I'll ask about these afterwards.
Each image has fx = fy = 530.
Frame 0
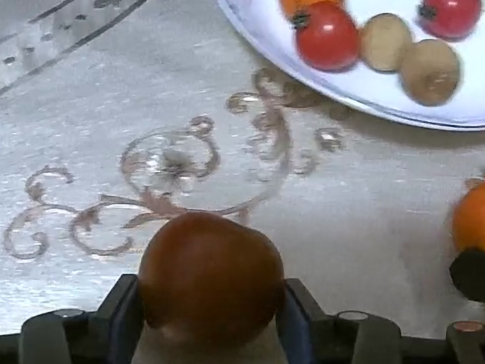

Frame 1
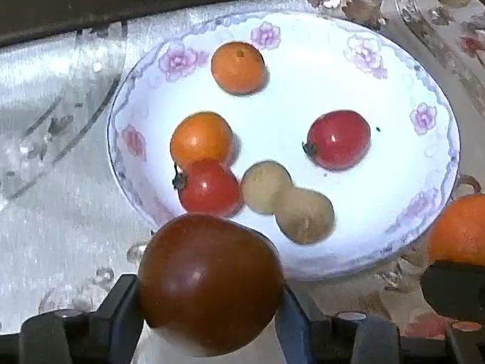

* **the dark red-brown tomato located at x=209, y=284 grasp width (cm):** 4
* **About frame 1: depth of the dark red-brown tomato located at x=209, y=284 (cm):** 13
